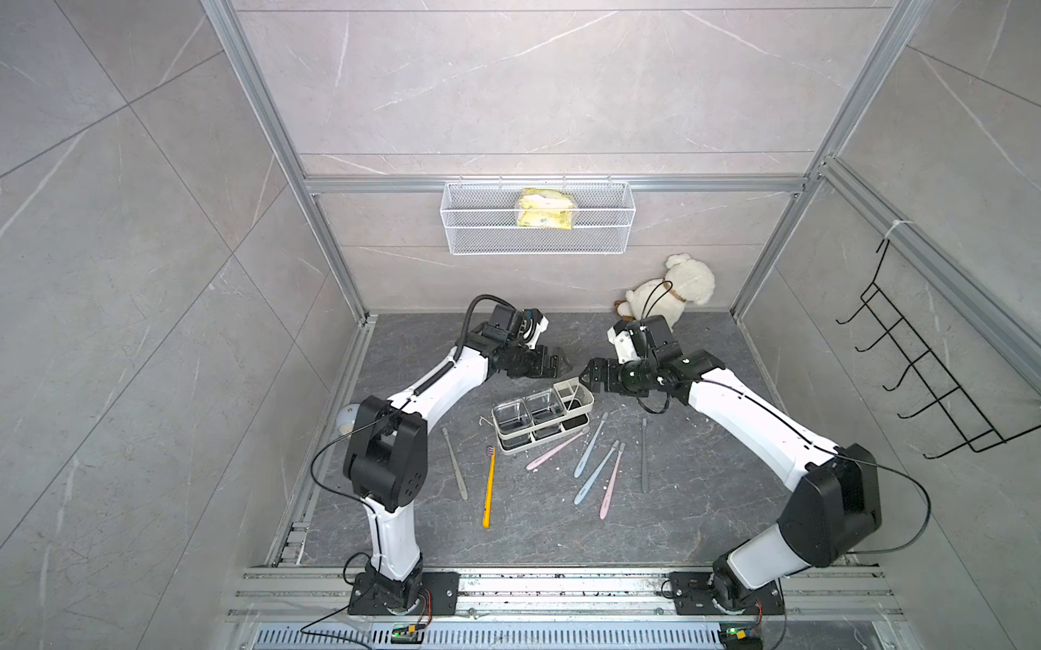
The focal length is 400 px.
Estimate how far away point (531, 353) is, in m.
0.806
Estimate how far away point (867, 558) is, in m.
0.815
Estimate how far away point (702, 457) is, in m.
0.933
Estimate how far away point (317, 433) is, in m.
1.028
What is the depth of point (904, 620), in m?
0.731
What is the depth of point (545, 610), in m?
0.744
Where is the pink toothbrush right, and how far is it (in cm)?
(608, 491), 87.6 cm
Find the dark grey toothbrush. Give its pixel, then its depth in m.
(645, 470), 0.906 m
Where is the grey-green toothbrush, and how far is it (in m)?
(460, 477), 0.894 m
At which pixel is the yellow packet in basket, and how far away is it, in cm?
(543, 208), 89.1 cm
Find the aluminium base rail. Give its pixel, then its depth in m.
(276, 609), 0.742 m
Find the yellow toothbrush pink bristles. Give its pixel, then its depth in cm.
(486, 522), 83.1 cm
